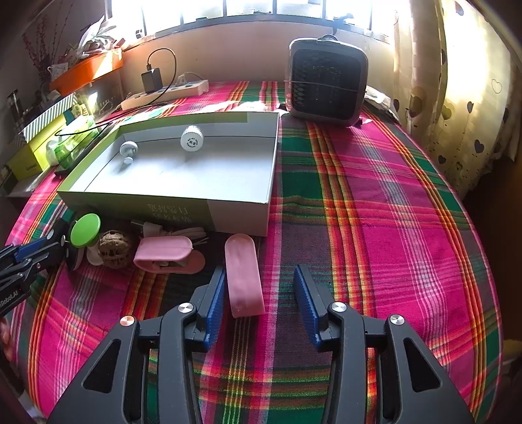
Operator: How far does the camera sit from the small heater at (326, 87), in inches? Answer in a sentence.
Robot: Relative to the camera, the small heater at (326, 87) sits at a depth of 8.6 inches.
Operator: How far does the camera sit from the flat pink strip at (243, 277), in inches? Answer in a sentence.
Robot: Relative to the camera, the flat pink strip at (243, 277) sits at a depth of 4.1 inches.
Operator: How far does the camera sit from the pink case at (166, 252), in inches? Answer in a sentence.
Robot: Relative to the camera, the pink case at (166, 252) sits at a depth of 4.4 inches.
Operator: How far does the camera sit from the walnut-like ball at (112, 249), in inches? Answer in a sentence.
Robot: Relative to the camera, the walnut-like ball at (112, 249) sits at a depth of 4.4 inches.
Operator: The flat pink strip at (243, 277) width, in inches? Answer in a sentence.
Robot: Side to side, the width of the flat pink strip at (243, 277) is about 0.7 inches.
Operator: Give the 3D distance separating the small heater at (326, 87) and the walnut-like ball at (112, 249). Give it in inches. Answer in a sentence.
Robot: The vector from the small heater at (326, 87) to the walnut-like ball at (112, 249) has a length of 11.7 inches.
